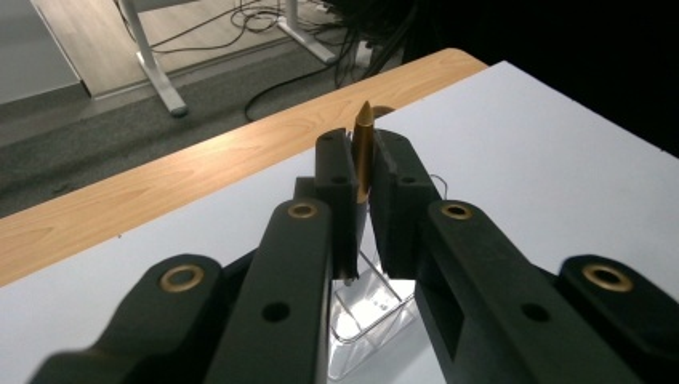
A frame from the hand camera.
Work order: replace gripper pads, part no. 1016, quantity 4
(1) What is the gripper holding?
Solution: A gold, pointed pen-like object
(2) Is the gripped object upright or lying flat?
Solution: Upright
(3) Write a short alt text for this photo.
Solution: A black robotic gripper works above a table with a white surface and a wooden edge.
(4) What's the z-distance of the gold pen at x=362, y=148 from the camera in m?
Solution: 0.114
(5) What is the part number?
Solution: Part no. 1016
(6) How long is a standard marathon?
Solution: About 42.2 km
